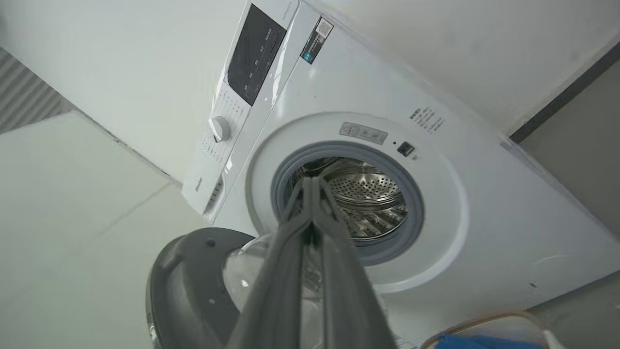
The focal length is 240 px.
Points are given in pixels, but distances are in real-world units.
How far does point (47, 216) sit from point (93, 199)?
0.621 ft

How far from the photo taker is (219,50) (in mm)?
1031

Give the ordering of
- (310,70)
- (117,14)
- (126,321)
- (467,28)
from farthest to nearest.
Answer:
(117,14)
(126,321)
(467,28)
(310,70)

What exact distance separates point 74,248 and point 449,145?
143.0 centimetres

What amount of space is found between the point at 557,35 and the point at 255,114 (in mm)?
955

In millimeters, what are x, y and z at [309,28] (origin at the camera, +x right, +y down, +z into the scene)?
(3, -222, 365)

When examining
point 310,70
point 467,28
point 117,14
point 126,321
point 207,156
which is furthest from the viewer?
point 117,14

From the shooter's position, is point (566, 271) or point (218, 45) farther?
point (218, 45)

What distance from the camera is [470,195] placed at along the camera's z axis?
1.363 feet

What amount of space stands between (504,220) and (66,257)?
1493mm

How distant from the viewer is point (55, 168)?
1198 mm

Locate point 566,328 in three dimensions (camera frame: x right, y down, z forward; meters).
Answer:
(0.521, 0.314, 0.439)

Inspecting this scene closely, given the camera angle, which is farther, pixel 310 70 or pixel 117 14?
pixel 117 14

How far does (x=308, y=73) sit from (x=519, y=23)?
2.588 ft

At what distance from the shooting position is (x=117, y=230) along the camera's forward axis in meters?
1.135

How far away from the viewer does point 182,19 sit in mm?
1012

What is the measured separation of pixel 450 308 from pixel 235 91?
70.3 cm

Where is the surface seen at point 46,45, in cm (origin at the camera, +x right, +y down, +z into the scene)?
(-157.1, -76.1, 134.1)

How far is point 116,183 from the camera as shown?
4.289 ft

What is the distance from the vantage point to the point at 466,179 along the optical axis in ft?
1.324

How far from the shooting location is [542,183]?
372 mm

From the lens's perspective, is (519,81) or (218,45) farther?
(218,45)

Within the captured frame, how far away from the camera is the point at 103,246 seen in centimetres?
105.4
